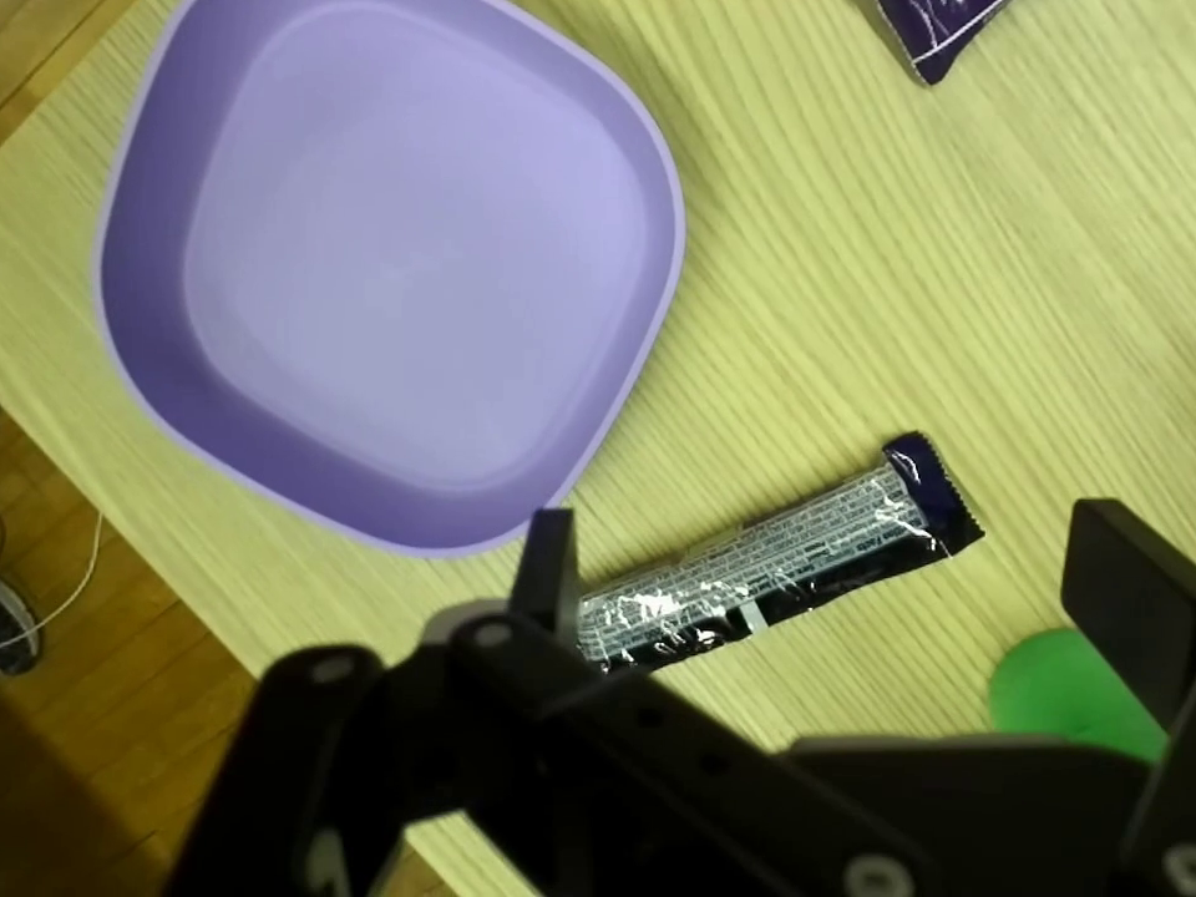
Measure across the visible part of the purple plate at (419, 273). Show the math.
True span ≈ 18.5 cm
Opposite edges: (123, 142), (645, 358)
Apparent span = √((645 - 123)² + (358 - 142)²) = 565 px
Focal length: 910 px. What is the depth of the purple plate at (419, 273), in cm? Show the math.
Depth = focal length · true span / apparent span = 910 · 18.5 / 565 = 29.8 cm
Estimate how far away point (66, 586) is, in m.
1.218
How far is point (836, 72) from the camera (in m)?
0.299
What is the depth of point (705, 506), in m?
0.339
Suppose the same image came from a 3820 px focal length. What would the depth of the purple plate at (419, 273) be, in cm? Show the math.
Depth = focal length · true span / apparent span = 3820 · 18.5 / 565 = 125.1 cm
